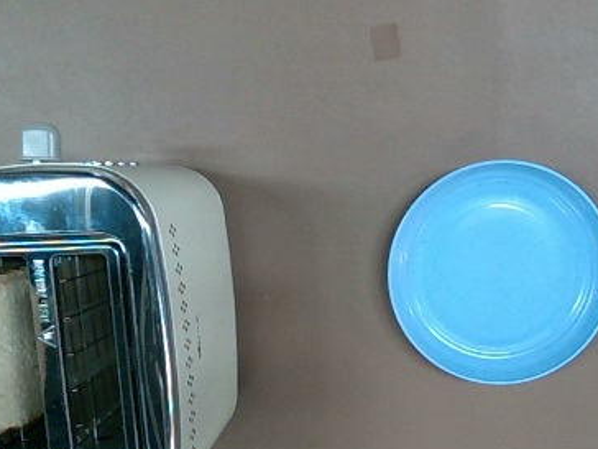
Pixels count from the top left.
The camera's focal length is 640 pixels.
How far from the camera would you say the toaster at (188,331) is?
45.3 cm

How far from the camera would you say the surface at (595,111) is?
53.6 cm

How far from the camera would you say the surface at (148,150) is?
59.6 cm

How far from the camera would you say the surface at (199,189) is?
53.4 cm

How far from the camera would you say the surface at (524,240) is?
54.6 cm

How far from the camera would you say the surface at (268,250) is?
58.9 cm

